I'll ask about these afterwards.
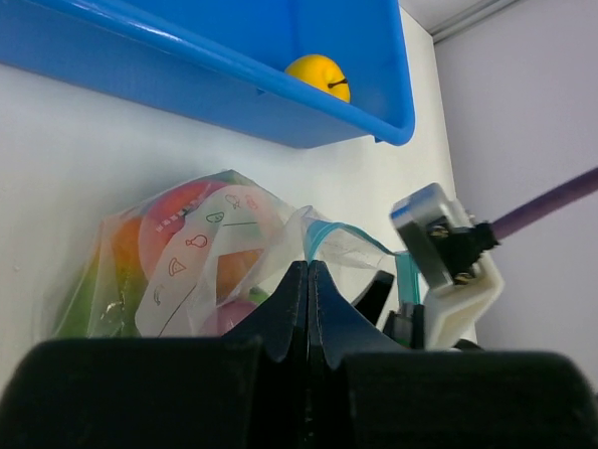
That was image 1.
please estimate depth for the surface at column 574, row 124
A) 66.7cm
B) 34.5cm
A) 66.7cm
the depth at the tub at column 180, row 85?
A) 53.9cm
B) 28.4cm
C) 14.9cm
B) 28.4cm
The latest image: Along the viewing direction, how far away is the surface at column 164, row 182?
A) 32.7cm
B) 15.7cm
A) 32.7cm
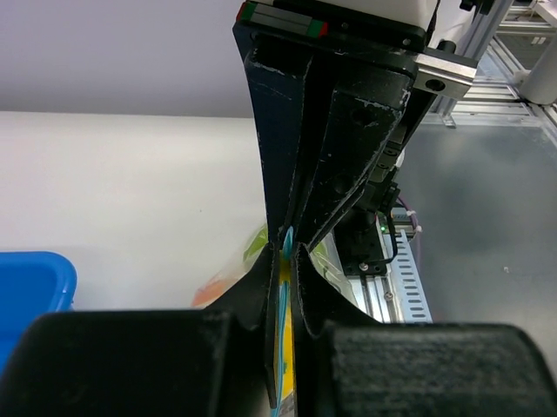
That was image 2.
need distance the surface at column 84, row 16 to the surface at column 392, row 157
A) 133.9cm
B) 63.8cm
B) 63.8cm
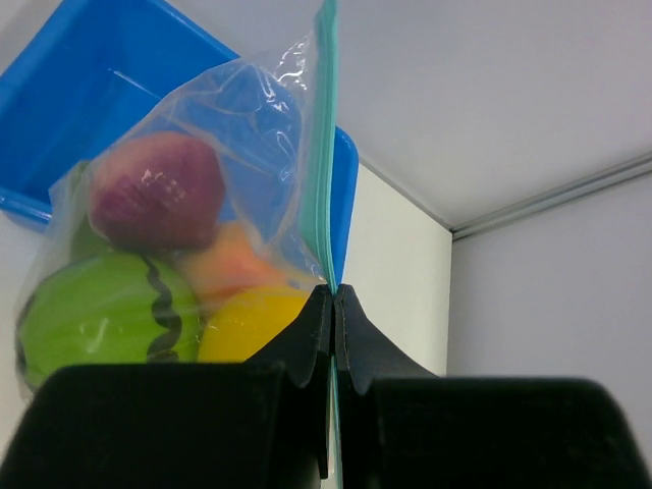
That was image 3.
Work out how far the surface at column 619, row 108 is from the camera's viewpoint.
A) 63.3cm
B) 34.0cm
A) 63.3cm
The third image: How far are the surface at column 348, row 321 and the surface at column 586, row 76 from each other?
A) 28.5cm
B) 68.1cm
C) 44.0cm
B) 68.1cm
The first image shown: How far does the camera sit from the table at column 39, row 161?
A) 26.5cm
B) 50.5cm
A) 26.5cm
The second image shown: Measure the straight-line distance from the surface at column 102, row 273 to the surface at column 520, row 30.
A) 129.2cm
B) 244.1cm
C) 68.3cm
A) 129.2cm
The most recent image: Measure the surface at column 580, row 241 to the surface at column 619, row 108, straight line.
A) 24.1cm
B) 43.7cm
A) 24.1cm
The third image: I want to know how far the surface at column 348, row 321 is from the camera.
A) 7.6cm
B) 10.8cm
B) 10.8cm
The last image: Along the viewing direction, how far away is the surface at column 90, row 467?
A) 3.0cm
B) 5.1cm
A) 3.0cm
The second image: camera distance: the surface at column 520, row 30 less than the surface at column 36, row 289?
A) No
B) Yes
A) No
